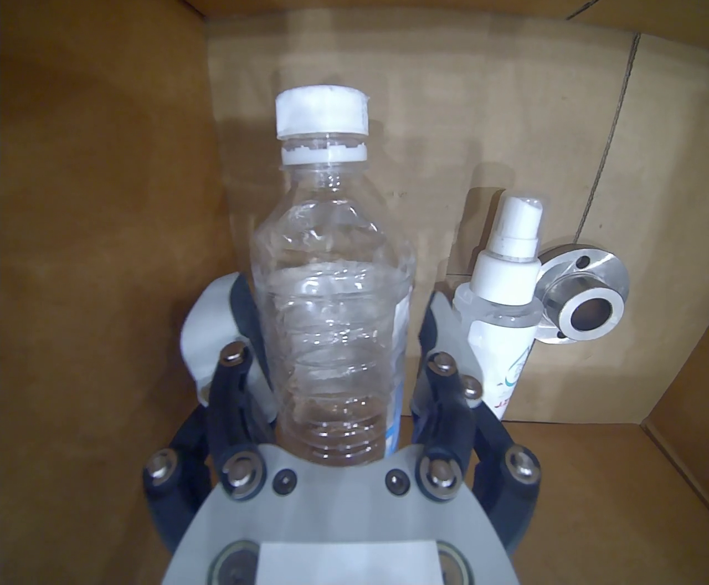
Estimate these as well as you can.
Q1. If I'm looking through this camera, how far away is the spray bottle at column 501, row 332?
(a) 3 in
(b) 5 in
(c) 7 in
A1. (b) 5 in

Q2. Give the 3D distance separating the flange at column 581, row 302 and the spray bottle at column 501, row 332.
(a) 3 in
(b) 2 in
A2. (b) 2 in

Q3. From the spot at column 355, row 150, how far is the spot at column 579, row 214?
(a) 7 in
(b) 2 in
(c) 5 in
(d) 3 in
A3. (c) 5 in

